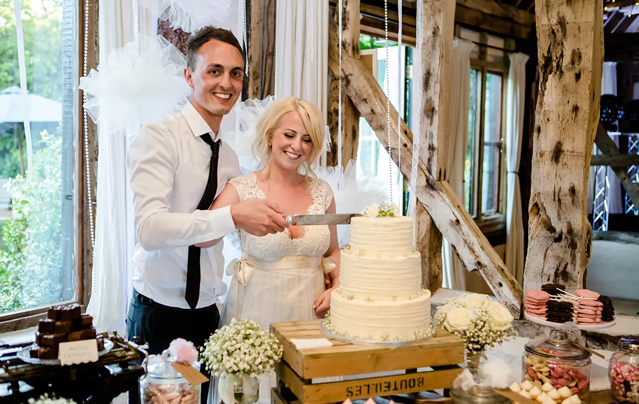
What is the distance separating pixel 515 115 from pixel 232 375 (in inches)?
251

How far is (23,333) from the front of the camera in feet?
11.0

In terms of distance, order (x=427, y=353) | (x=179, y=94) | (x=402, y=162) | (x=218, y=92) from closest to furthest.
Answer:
(x=427, y=353) < (x=218, y=92) < (x=179, y=94) < (x=402, y=162)

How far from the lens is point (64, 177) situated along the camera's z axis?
12.0 feet

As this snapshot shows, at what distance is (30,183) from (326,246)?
1.98 metres

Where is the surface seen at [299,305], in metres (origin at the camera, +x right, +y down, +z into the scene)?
(-0.08, 0.41, 2.43)

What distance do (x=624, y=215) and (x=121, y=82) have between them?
7.51 m

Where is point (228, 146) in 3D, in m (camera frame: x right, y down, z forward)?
(-0.39, -0.24, 2.60)

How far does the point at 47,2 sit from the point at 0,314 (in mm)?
1770

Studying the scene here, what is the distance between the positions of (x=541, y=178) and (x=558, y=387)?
1.83 meters

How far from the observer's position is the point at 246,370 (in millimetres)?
1769

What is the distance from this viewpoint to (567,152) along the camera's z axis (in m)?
3.53

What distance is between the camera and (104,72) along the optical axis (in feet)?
10.3

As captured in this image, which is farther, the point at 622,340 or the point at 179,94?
the point at 179,94

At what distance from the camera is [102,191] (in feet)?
11.3

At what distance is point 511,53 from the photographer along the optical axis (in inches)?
292

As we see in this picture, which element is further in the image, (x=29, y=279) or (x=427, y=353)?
(x=29, y=279)

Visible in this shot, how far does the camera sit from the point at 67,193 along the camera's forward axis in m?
3.67

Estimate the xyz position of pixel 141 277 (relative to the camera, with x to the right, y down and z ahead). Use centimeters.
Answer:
(-70, 29, 239)

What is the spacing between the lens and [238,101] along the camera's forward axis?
13.3 ft

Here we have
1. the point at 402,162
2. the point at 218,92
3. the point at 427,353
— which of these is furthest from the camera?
the point at 402,162

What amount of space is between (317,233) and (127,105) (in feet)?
4.54

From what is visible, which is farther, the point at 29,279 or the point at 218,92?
the point at 29,279
